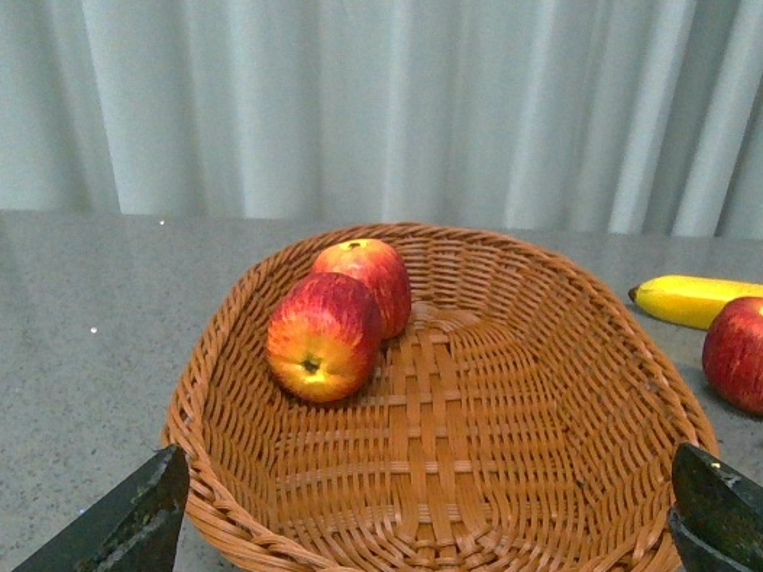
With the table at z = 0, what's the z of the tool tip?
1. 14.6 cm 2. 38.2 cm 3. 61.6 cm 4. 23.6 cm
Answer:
1
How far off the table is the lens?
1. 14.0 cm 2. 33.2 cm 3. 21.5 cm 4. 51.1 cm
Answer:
3
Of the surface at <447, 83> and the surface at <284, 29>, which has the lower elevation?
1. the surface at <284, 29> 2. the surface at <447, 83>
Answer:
2
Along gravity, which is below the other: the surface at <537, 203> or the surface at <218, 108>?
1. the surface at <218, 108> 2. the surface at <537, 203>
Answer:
2
